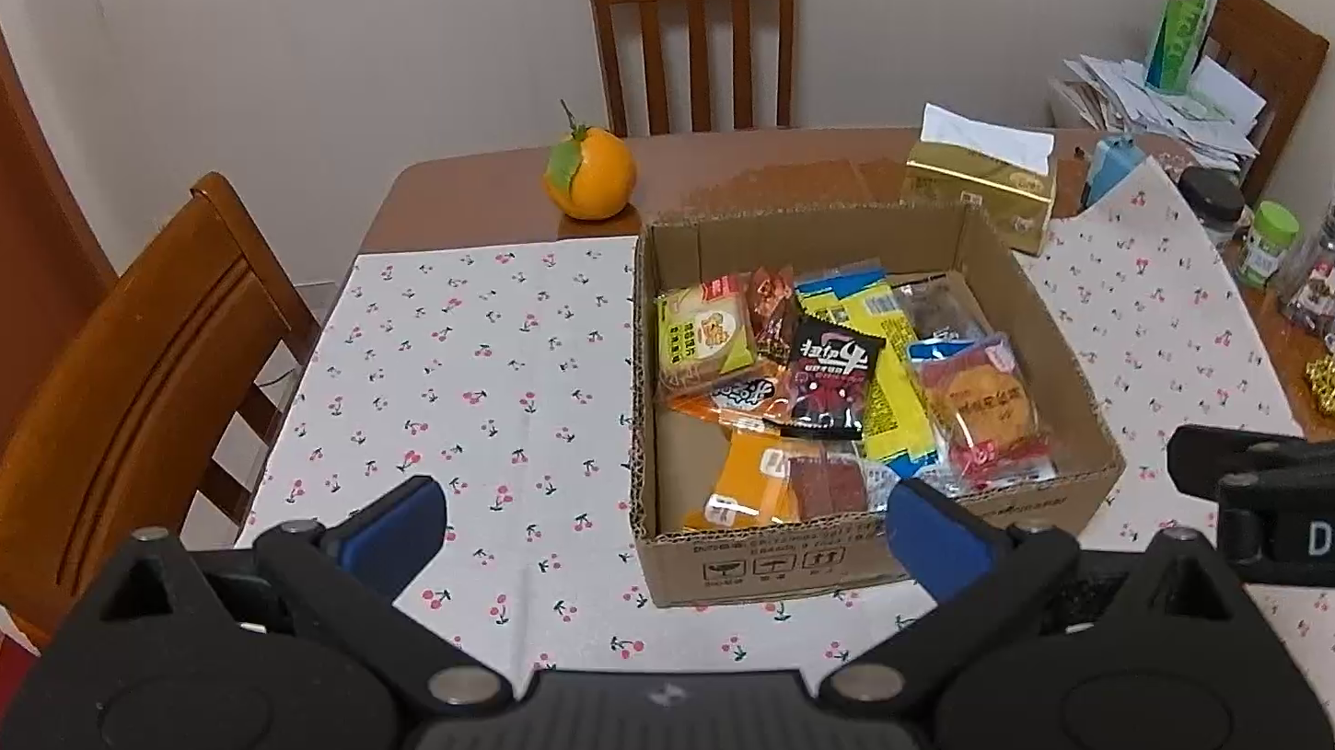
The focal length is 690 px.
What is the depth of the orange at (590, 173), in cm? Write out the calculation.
Physical span ≈ 8.0 cm
Endpoints: (578, 219), (602, 129)
Span in pixels = sqrt((602 - 578)^2 + (219 - 129)^2) = 93 px
Depth = focal length * physical span / span in pixels = 690 * 8.0 / 93 = 59.4 cm
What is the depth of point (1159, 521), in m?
0.337
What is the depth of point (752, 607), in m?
0.339
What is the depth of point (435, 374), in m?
0.478
